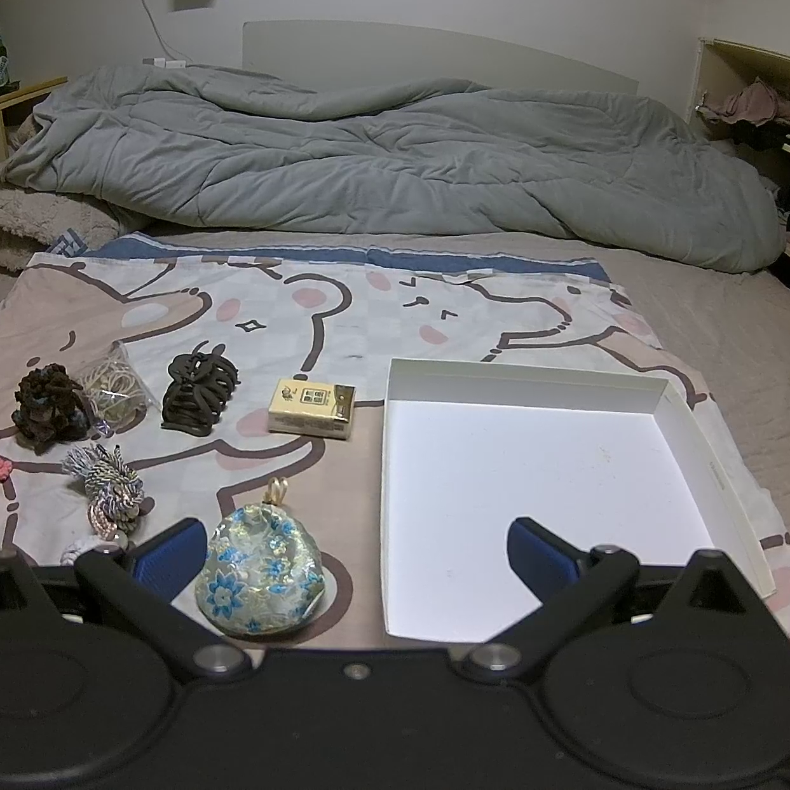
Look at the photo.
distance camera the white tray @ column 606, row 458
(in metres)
Around 0.419 metres
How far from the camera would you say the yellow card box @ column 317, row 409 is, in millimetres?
Around 424 millimetres
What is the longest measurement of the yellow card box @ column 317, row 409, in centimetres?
Around 7.5 centimetres
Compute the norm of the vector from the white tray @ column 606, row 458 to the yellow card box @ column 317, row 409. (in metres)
Around 0.285 metres
